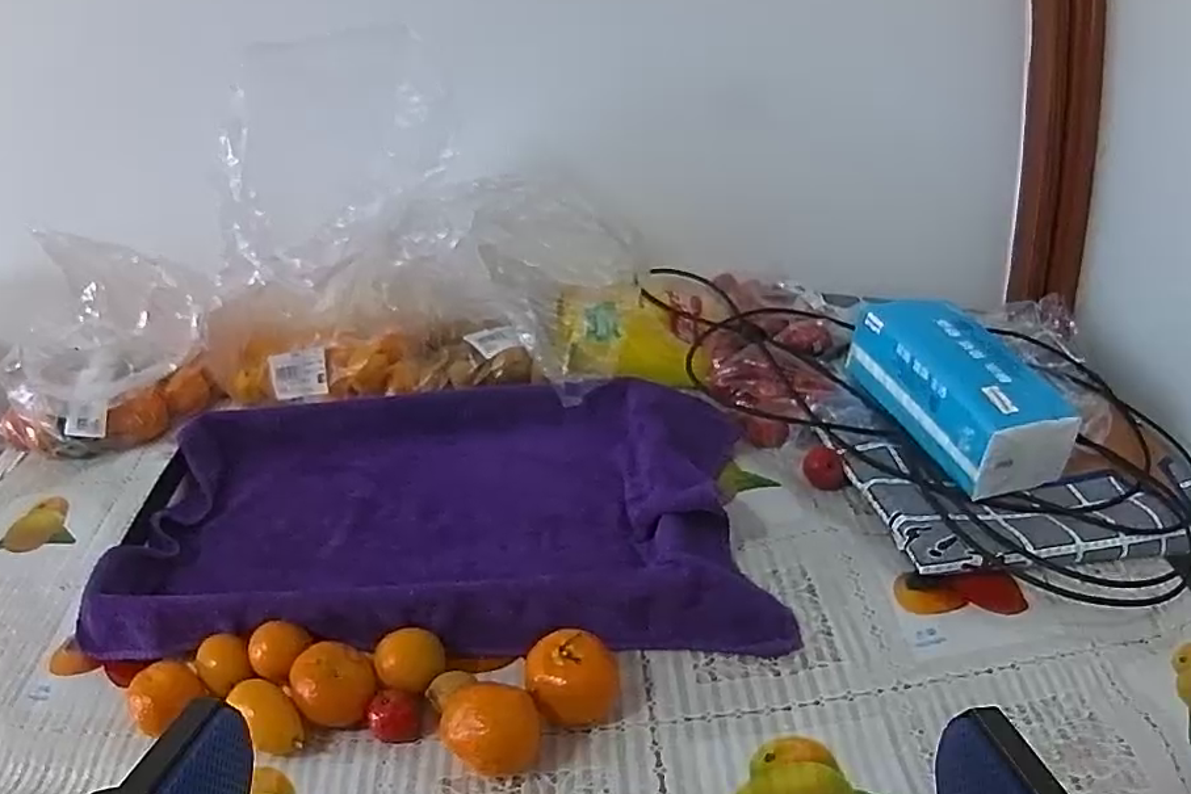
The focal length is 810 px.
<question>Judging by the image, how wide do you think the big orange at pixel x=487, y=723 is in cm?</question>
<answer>About 4.3 cm</answer>
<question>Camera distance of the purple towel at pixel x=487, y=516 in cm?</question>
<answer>About 48.3 cm</answer>
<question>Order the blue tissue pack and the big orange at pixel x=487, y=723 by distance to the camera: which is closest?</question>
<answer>The big orange</answer>
